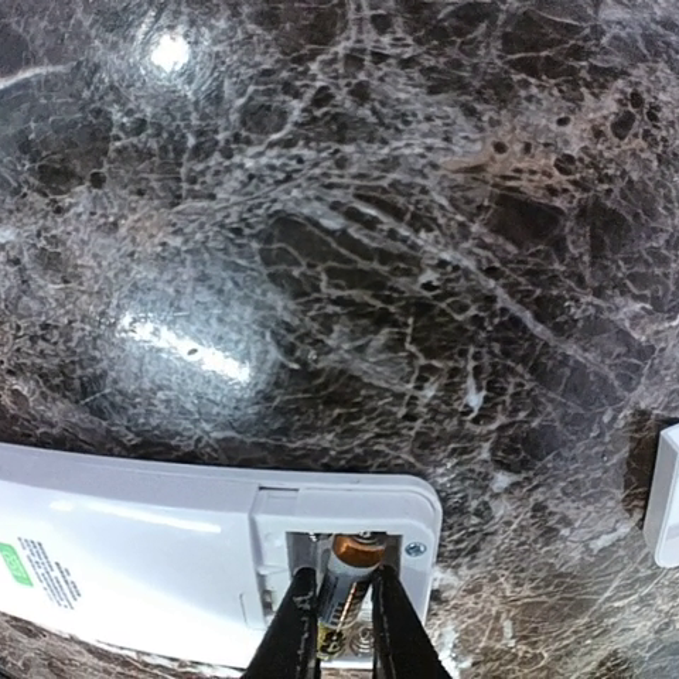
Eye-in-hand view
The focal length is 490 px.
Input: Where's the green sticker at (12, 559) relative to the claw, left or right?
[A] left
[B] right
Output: A
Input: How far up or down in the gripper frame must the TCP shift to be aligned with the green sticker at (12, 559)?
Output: down: 0.001 m
